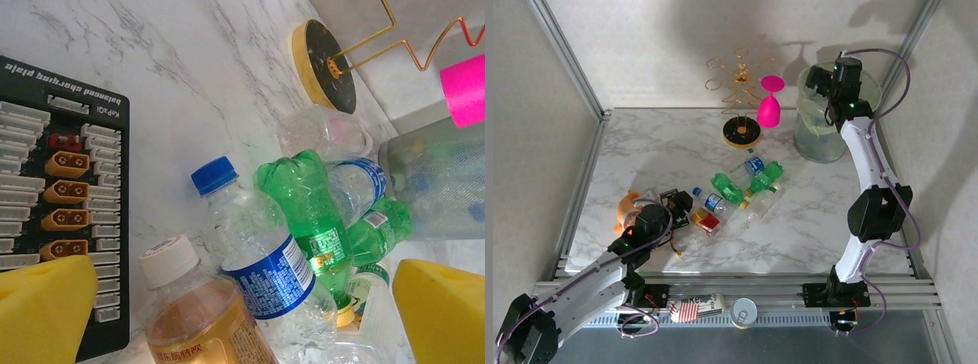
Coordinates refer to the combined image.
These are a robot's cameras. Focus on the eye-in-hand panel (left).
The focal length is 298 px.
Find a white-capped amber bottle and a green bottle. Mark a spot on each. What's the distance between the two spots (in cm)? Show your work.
White-capped amber bottle: at (193, 322), depth ≈ 14.8 cm
Green bottle: at (310, 205), depth ≈ 25.1 cm
Offset across the image ≈ 9.7 cm
Depth offset = 25.1 - 14.8 = 10.3 cm
Total distance = √(offset across the image² + depth offset²) = √(9.7² + 10.3²) = 14.1 cm
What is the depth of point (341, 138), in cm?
31.3
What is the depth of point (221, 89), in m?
0.28
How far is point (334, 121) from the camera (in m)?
0.31
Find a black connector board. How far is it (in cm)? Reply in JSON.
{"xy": [68, 174], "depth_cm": 14.7}
